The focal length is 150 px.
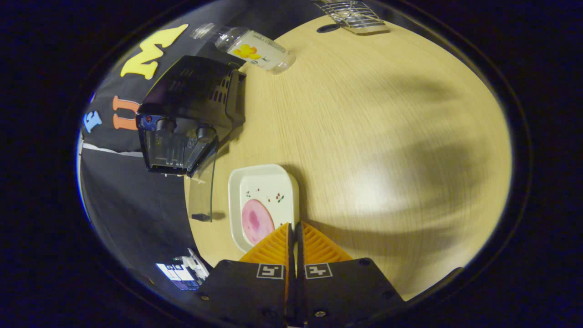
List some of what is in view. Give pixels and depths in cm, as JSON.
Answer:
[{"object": "white square plate", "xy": [262, 181], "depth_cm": 19.4}, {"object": "wooden table", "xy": [373, 136], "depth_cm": 11.3}]

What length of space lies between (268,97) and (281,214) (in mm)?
211

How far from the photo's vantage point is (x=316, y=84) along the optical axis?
158 mm

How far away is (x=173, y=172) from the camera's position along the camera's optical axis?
1.192 ft

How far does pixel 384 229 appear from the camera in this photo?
9.8 cm

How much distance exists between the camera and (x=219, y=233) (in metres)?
0.312

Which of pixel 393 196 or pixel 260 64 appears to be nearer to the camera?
pixel 393 196

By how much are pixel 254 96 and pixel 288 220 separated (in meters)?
0.261

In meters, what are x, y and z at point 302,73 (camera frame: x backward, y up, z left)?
(-0.176, 0.161, -0.015)

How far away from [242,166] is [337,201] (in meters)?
0.181

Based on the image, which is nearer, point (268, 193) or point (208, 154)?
point (268, 193)

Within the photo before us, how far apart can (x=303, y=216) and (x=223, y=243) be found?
27.8cm

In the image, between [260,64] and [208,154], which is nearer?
[260,64]

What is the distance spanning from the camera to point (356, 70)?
0.397 ft

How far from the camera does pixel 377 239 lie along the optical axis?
0.326 ft

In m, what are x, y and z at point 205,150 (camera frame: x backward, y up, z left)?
(-0.310, 0.049, 0.213)

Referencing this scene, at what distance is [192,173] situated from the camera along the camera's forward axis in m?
0.394

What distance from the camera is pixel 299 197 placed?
0.496 ft
